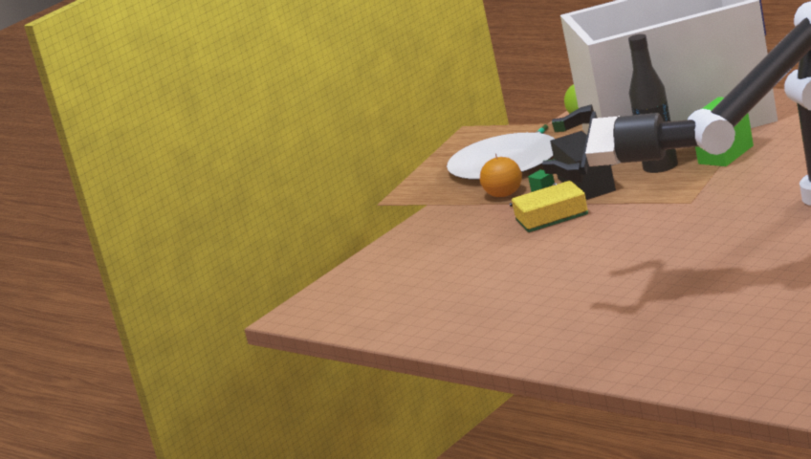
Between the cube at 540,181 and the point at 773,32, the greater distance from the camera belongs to the point at 773,32.
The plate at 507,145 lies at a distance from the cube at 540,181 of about 0.25 metres.
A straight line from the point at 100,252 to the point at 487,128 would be 0.82 metres long.
